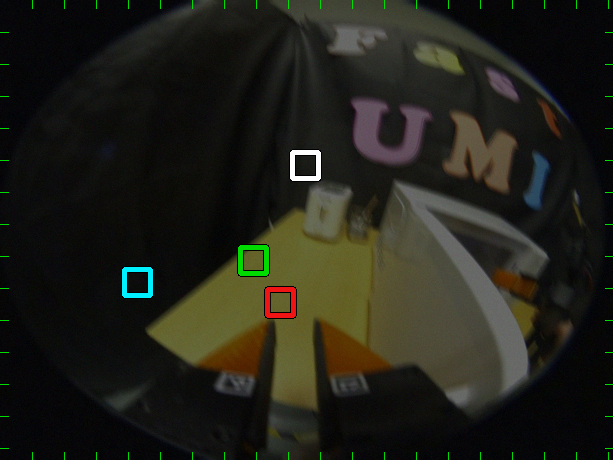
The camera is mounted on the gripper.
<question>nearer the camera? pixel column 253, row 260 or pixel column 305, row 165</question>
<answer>pixel column 253, row 260</answer>
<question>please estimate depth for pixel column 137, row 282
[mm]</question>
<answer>around 365 mm</answer>
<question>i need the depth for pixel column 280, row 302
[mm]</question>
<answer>around 360 mm</answer>
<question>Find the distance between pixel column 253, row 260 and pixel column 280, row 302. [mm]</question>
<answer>around 152 mm</answer>
